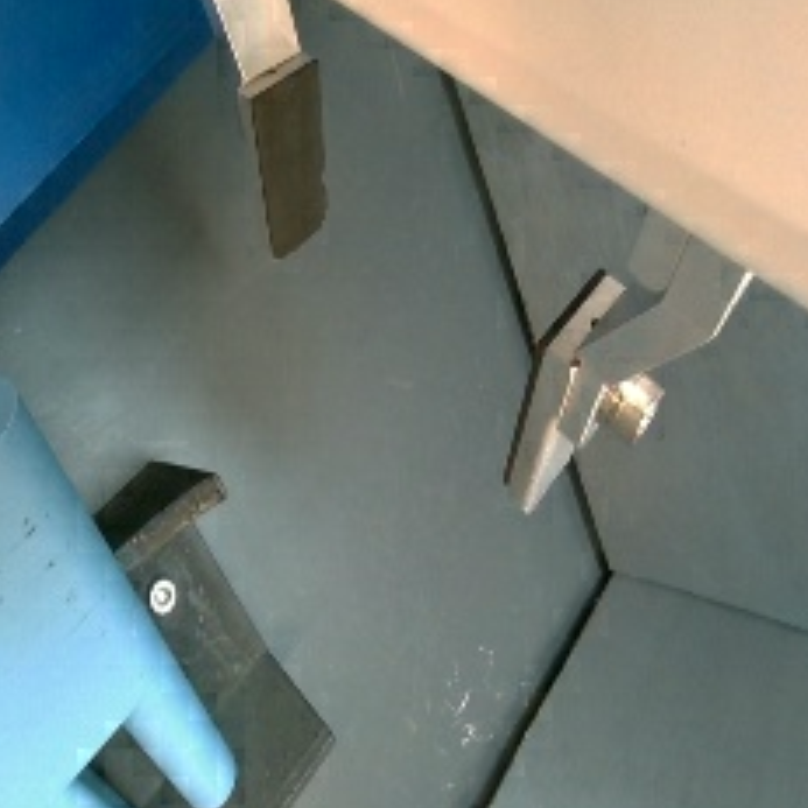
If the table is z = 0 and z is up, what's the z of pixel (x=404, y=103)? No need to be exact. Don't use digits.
zero centimetres

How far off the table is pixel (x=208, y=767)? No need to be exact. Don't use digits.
four centimetres

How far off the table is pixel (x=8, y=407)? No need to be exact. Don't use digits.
ten centimetres

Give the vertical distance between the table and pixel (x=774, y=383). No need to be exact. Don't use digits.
ten centimetres

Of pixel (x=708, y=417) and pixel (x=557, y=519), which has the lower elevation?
pixel (x=557, y=519)

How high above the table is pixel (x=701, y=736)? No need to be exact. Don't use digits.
seven centimetres

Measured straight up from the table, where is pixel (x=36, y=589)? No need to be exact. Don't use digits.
nine centimetres

